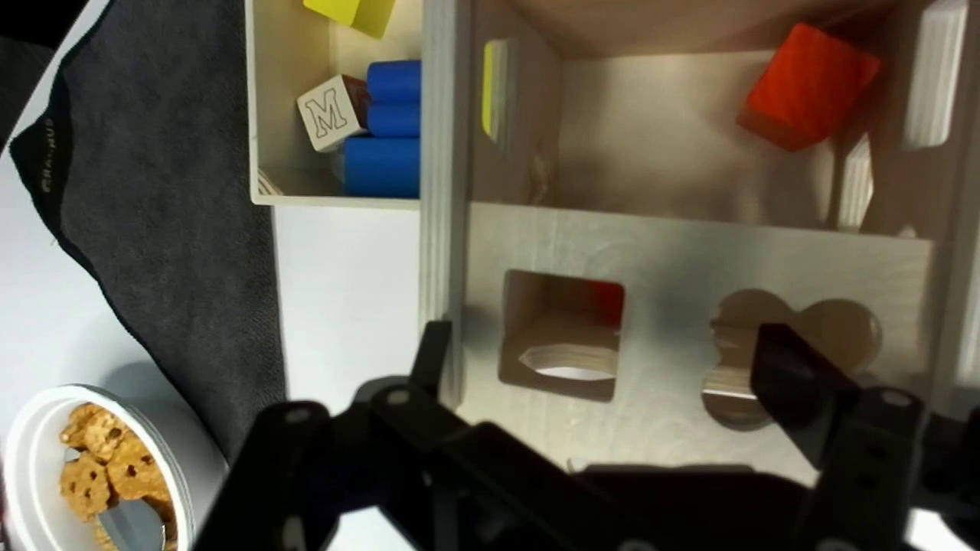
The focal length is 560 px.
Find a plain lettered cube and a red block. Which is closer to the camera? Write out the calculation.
Plain lettered cube: pixel (334, 104), depth ~ 28.7 cm
Red block: pixel (821, 71), depth ~ 20.4 cm
Depths: 20.4 < 28.7
Closer to the camera: red block
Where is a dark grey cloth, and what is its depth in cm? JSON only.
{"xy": [164, 226], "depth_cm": 36.9}
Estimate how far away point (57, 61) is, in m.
0.39
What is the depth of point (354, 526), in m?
0.36
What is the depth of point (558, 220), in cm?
15.5
